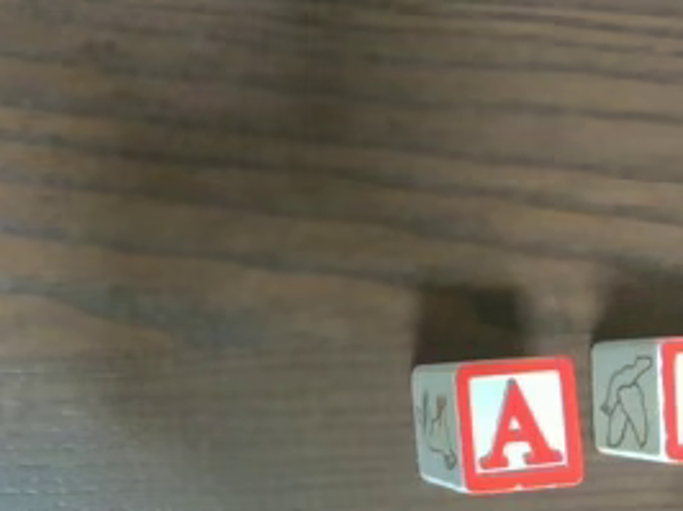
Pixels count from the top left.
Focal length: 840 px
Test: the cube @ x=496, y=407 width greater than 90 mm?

No

